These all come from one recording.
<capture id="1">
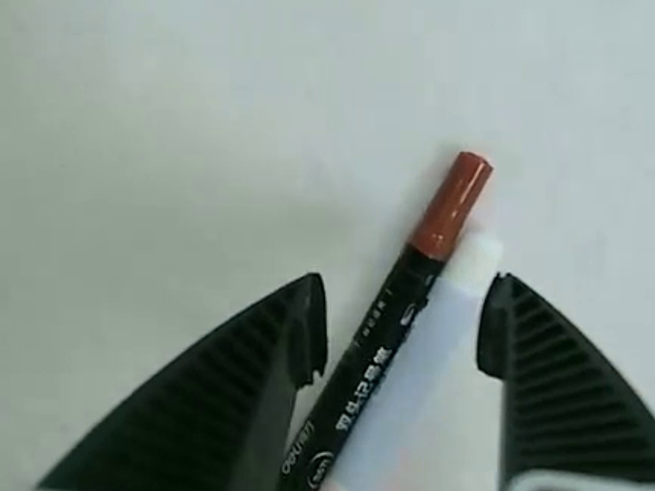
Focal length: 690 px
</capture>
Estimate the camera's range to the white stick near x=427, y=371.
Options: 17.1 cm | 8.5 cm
17.1 cm
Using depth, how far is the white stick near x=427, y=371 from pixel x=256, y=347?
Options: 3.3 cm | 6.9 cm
6.9 cm
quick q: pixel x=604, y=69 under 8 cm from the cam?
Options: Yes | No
No
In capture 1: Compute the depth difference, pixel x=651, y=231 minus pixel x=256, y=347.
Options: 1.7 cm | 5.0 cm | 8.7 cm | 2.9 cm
5.0 cm
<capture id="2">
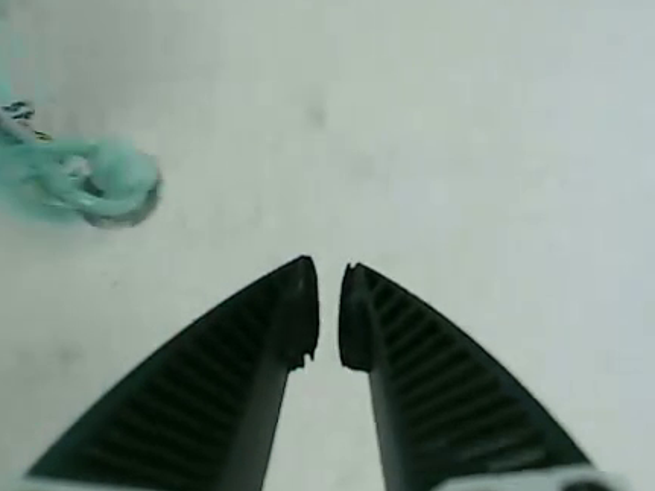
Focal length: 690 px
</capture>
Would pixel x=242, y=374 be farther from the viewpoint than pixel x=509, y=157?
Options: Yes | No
No
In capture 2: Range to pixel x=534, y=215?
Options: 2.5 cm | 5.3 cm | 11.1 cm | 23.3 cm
23.3 cm
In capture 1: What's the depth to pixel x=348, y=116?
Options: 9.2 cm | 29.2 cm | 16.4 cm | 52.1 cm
16.4 cm
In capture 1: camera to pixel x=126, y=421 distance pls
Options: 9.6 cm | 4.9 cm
9.6 cm
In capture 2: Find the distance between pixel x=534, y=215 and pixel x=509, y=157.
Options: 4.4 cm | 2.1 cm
2.1 cm
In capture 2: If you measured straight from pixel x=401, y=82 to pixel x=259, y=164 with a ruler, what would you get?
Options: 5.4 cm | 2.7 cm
5.4 cm
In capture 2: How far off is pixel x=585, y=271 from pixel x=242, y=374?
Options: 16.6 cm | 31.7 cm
16.6 cm
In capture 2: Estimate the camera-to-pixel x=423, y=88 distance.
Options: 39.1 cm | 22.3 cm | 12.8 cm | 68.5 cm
22.3 cm
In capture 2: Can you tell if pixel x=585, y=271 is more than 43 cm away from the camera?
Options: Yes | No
No
